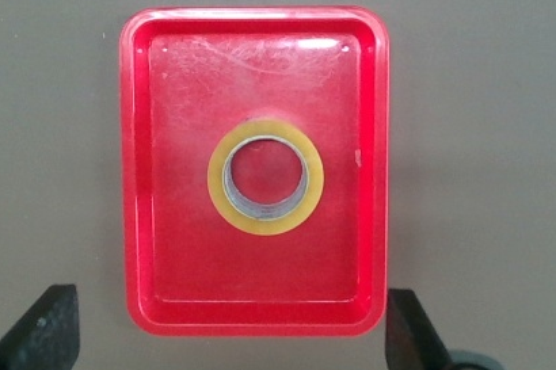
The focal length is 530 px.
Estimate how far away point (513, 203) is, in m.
0.553
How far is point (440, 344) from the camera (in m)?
0.120
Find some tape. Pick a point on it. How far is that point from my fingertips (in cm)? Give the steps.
Where the fingertips would meet: at (237, 301), depth ≈ 16.4 cm
Tape: at (255, 217), depth ≈ 50.8 cm
Forward = object depth - fingertip depth = 50.8 - 16.4 = 34.4 cm
Right of the fingertips ≈ -0.5 cm
Down from the fingertips ≈ 4.4 cm
Distance = sqrt(forward^2 + right^2 + down^2) = sqrt(34.4^2 + (-0.5)^2 + 4.4^2) = 34.7 cm
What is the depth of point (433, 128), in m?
0.549
